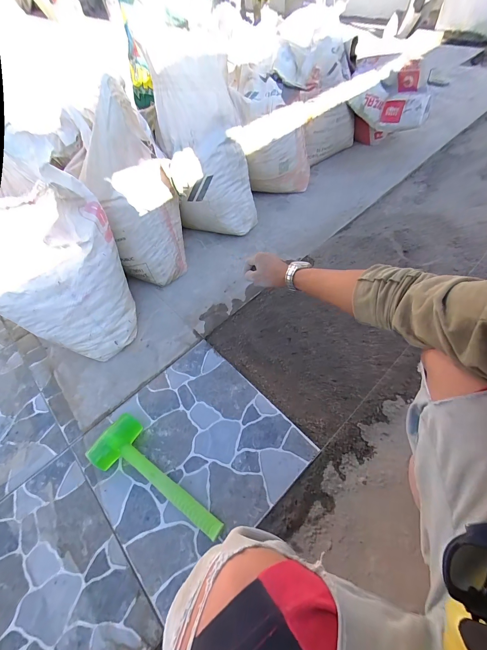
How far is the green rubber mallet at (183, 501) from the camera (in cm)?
56.8
